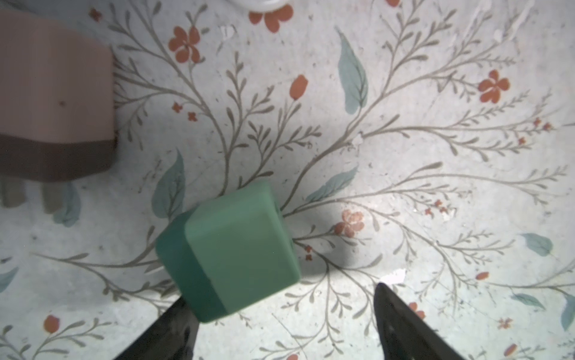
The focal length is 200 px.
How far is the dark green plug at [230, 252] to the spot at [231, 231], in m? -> 0.008 metres
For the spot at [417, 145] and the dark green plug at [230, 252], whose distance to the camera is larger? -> The spot at [417, 145]
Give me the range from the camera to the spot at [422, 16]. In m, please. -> 0.083 metres
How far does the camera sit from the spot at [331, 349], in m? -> 0.127 metres
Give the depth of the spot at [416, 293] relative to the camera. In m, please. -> 0.121 metres
